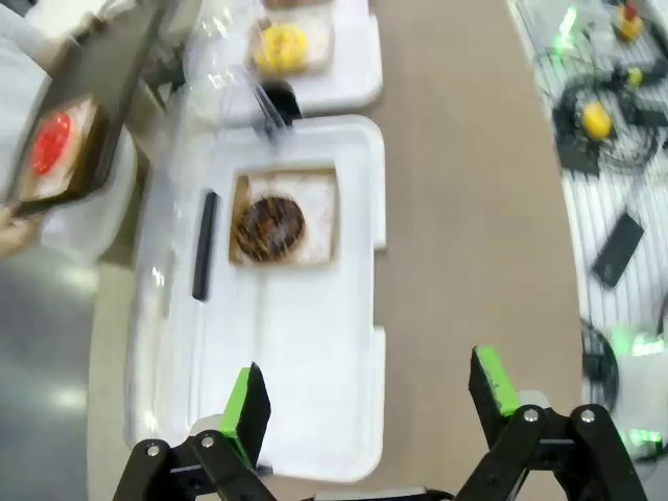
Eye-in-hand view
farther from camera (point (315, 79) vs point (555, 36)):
point (555, 36)
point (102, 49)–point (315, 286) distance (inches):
20.6
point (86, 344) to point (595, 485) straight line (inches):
77.8
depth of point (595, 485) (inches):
2.5
